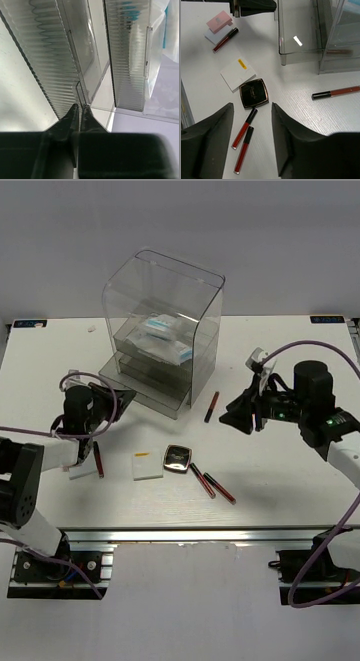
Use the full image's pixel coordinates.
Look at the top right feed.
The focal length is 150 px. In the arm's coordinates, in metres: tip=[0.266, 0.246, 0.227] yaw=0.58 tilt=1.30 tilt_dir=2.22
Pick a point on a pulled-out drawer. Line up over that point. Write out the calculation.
Pulled-out drawer: pixel (300, 34)
Where the gripper would land: (276, 133)
Gap right in the picture: about 0.080 m
Gap up in the picture: about 0.262 m
Picture right, in the arm's axes = (cos(yaw), sin(yaw)) = (cos(0.58), sin(0.58)) = (0.836, 0.548)
Picture up, in the arm's axes = (-sin(yaw), cos(yaw)) = (-0.548, 0.836)
Move = gap right * picture right + gap up * picture up = 0.080 * (0.836, 0.548) + 0.262 * (-0.548, 0.836) = (-0.077, 0.263) m
New position = tip + move = (0.266, 0.246) + (-0.077, 0.263) = (0.189, 0.509) m
Distance to move = sqrt((-0.077)^2 + 0.263^2) = 0.274 m
Lined up before moving (within 0.02 m)? 0.274 >= 0.02, so no
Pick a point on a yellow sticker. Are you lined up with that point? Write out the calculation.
Yellow sticker: pixel (242, 64)
Where the gripper would land: (276, 133)
Gap right in the picture: about -0.084 m
Gap up in the picture: about 0.183 m
Picture right, in the arm's axes = (cos(yaw), sin(yaw)) = (cos(0.58), sin(0.58)) = (0.836, 0.548)
Picture up, in the arm's axes = (-sin(yaw), cos(yaw)) = (-0.548, 0.836)
Move = gap right * picture right + gap up * picture up = -0.084 * (0.836, 0.548) + 0.183 * (-0.548, 0.836) = (-0.171, 0.107) m
New position = tip + move = (0.266, 0.246) + (-0.171, 0.107) = (0.095, 0.353) m
Distance to move = sqrt((-0.171)^2 + 0.107^2) = 0.202 m
Lined up (within 0.02 m)? 0.202 >= 0.02, so no
